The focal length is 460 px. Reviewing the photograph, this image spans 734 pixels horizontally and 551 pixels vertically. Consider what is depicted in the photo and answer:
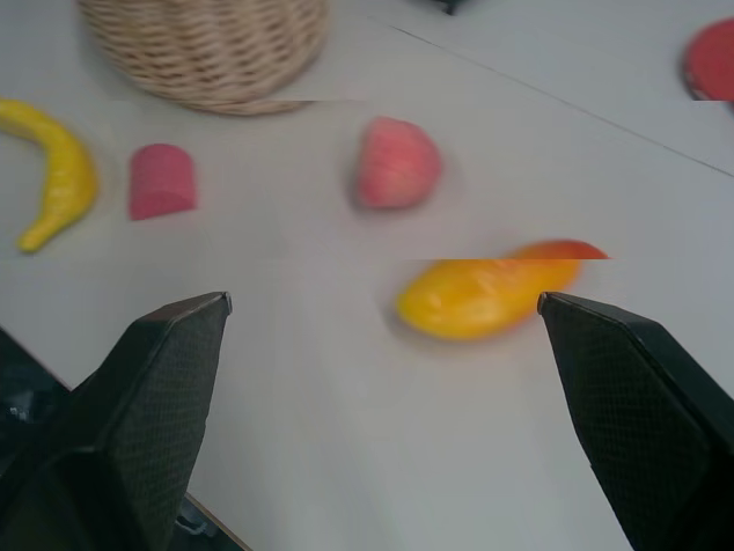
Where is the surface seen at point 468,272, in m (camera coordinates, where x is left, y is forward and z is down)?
(-0.055, 0.252, -0.002)

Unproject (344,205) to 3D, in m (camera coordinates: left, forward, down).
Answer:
(0.017, 0.336, -0.052)

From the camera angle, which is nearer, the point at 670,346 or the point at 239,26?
the point at 670,346

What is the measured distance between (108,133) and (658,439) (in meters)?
0.43

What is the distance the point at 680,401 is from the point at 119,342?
8.1 centimetres

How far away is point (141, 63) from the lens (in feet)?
1.11

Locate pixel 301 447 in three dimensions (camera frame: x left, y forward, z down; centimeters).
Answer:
(3.7, 25.5, 9.6)

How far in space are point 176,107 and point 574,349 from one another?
1.253ft

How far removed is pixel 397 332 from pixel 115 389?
235 mm

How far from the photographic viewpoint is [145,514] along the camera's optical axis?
0.06 metres

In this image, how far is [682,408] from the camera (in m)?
0.06

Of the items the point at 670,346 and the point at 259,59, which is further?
the point at 259,59

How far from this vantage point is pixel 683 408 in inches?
2.40

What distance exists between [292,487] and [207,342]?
0.19m

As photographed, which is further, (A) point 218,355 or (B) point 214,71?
(B) point 214,71

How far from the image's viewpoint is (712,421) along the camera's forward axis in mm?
58

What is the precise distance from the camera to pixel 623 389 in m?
0.07

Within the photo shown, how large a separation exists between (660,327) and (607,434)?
0.02 metres

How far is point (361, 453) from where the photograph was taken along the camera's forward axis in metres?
0.25

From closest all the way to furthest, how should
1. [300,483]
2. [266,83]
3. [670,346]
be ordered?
1. [670,346]
2. [300,483]
3. [266,83]

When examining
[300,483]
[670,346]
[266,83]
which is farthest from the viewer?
[266,83]

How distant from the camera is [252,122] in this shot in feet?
1.22

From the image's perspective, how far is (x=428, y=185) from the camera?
30.7 centimetres
